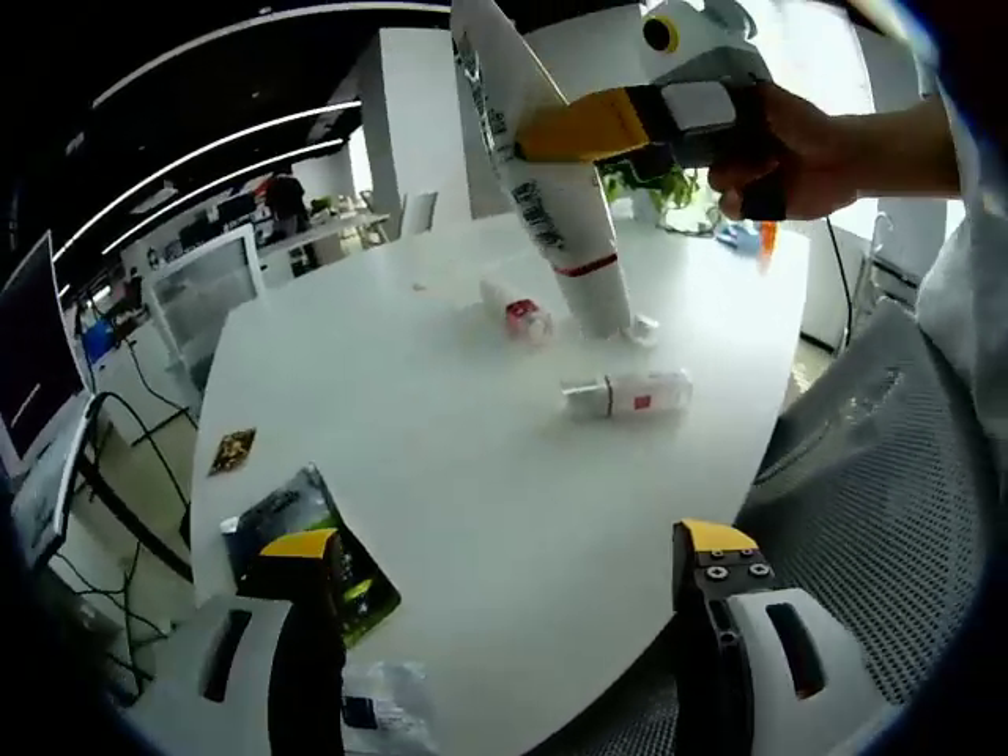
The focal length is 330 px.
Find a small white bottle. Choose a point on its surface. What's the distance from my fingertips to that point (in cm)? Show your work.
Where the fingertips would meet: pixel (504, 506), depth ≈ 12.4 cm
Small white bottle: pixel (627, 394), depth ≈ 26.8 cm
Forward = object depth − fingertip depth = 26.8 − 12.4 = 14.4 cm
Right of the fingertips ≈ 10.1 cm
Down from the fingertips ≈ -3.6 cm
Distance = √(forward² + right² + down²) = √(14.4² + 10.1² + (-3.6)²) = 18.0 cm
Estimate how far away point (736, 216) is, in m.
0.16
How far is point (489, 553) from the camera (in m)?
0.19
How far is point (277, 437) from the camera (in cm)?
28.7
